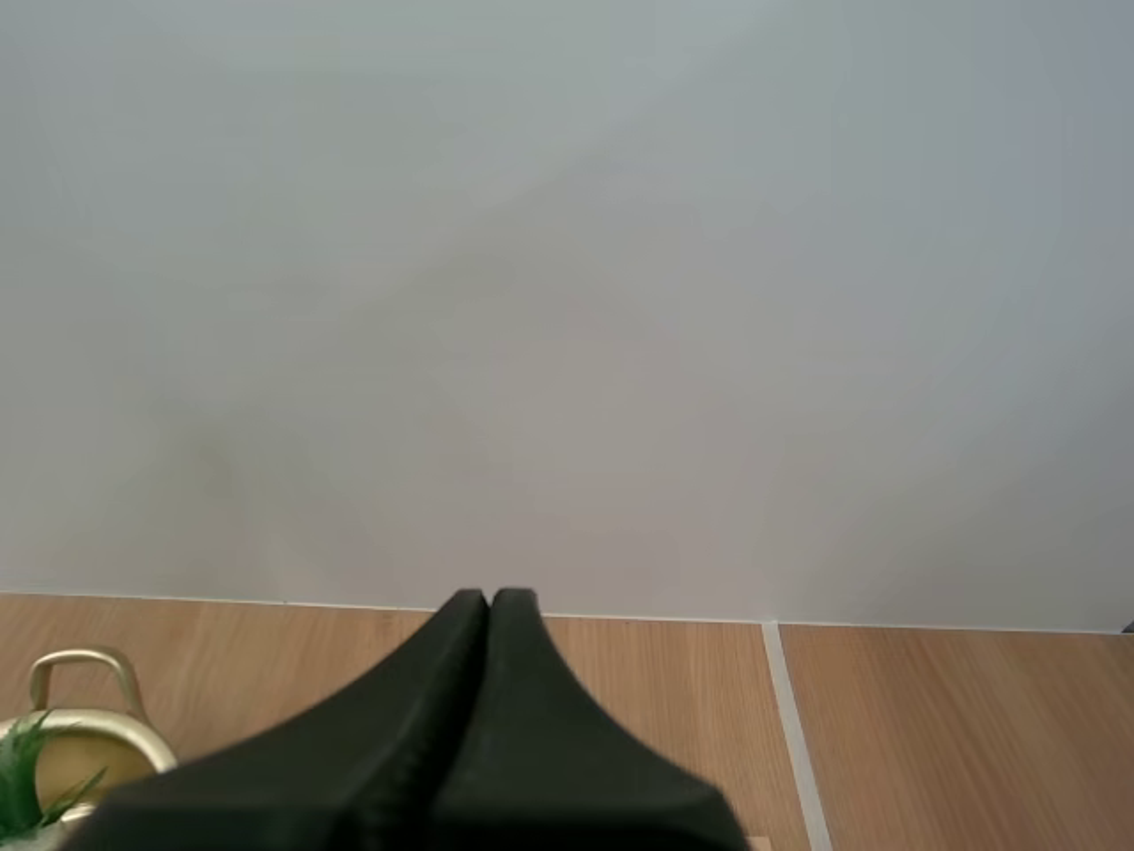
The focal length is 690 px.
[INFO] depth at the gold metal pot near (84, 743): 34.7cm
